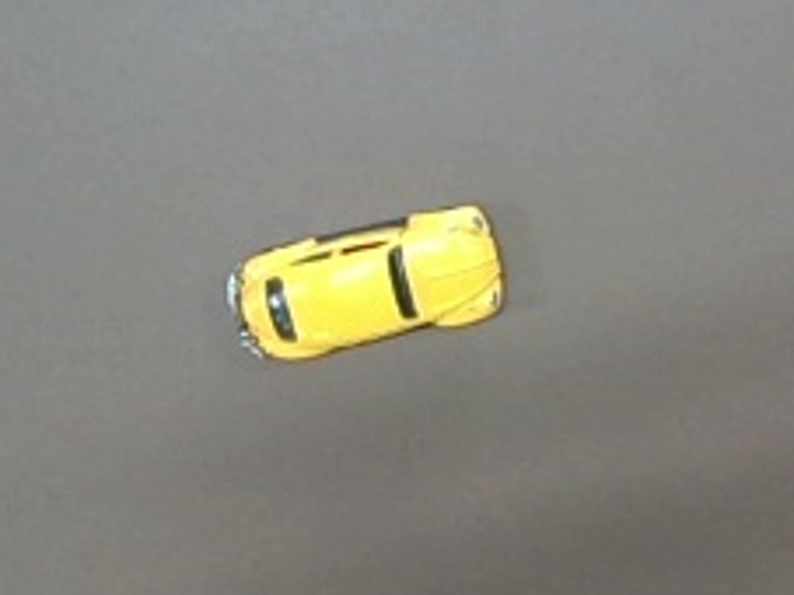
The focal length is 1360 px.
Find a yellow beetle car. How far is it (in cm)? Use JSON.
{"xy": [309, 299], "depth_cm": 53.5}
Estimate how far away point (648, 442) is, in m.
0.578
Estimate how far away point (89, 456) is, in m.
0.577
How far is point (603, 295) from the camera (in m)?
0.567
